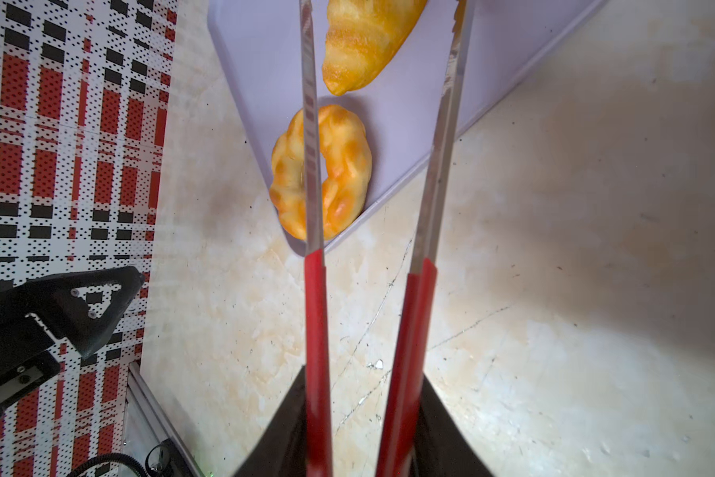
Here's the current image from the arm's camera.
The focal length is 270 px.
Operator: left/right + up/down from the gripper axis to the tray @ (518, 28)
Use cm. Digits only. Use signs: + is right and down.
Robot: [9.1, -11.6]
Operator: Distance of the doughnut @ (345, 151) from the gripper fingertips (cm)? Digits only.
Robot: 14.0
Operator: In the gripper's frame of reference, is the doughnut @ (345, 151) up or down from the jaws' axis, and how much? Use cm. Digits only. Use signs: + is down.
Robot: -5.1
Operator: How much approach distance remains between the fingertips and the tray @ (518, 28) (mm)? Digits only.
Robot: 120
